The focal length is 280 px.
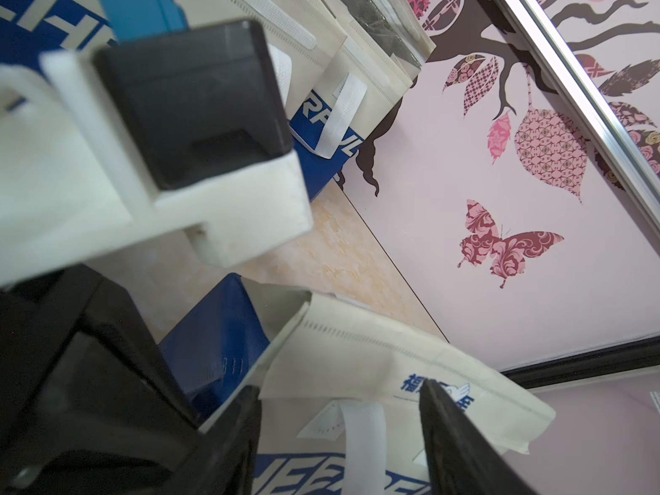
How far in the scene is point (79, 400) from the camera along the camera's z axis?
7.1cm

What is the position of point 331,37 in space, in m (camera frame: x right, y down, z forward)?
(0.002, -0.154, 0.218)

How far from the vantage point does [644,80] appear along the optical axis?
1.268ft

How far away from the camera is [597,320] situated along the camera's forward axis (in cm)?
52.5

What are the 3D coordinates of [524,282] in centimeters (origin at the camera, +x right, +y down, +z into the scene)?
(40.1, 6.5, 56.7)

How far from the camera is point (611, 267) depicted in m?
0.485

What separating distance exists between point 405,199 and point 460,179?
0.122 m

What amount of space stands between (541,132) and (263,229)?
22.93 inches

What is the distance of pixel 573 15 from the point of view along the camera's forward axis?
0.397 meters

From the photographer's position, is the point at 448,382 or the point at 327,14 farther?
the point at 327,14

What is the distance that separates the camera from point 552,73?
410mm

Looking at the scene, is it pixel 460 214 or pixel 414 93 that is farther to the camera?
pixel 460 214

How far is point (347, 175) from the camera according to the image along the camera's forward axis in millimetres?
678

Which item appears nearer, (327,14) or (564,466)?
(327,14)

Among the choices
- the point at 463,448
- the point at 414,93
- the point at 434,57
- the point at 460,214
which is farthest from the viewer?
the point at 460,214

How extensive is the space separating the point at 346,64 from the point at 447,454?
35.0cm

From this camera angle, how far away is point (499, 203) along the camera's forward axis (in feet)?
1.770

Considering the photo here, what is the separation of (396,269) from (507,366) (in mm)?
335

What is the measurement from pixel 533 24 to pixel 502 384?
0.503 meters

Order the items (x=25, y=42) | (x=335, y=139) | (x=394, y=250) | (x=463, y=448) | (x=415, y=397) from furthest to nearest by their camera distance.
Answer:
(x=394, y=250) → (x=335, y=139) → (x=25, y=42) → (x=415, y=397) → (x=463, y=448)

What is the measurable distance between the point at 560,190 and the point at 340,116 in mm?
431

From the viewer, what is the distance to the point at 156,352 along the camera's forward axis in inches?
4.06

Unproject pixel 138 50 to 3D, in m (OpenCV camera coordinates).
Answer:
(-0.033, -0.032, 0.049)
